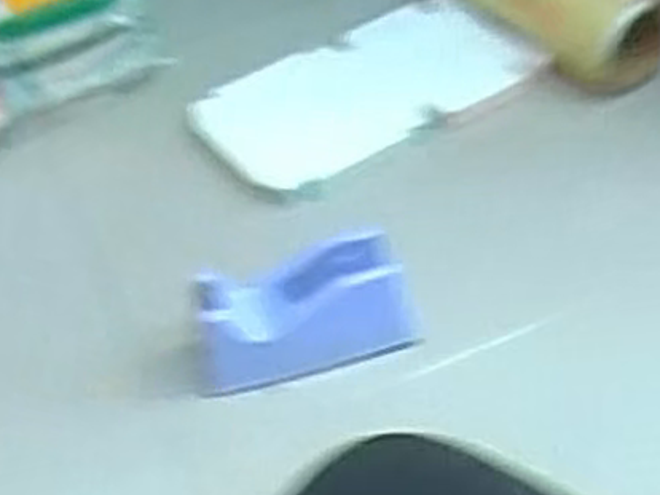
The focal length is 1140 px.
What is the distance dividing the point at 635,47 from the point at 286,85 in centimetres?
35.3

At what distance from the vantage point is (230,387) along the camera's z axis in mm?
852

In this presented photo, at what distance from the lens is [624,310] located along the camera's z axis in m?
1.25

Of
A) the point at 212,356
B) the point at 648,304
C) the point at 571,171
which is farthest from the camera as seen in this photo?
the point at 648,304

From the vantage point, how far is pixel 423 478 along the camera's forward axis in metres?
0.52

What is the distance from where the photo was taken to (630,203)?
46.16 inches

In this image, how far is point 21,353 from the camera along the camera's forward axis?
4.388ft

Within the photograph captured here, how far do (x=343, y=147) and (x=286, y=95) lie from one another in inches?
6.14

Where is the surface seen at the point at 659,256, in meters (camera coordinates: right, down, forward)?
(0.346, 0.009, 1.219)

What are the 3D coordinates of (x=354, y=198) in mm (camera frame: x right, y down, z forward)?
(23, -46, 1074)

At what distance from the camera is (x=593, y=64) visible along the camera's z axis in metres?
1.15

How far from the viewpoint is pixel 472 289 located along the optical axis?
1.20 metres

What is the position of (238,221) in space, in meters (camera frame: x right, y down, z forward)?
(-0.104, -0.030, 1.291)

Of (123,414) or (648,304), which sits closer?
(123,414)

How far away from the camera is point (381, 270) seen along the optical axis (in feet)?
2.74

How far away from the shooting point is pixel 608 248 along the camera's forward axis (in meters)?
1.20

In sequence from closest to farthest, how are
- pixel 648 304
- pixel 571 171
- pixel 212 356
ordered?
pixel 212 356 < pixel 571 171 < pixel 648 304

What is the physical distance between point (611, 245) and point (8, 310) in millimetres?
676

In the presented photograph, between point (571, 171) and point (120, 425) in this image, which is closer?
point (120, 425)

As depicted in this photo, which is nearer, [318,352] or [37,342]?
[318,352]

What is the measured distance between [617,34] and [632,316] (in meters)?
0.32

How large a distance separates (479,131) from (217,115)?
274 millimetres

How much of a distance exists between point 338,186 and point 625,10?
0.34 m
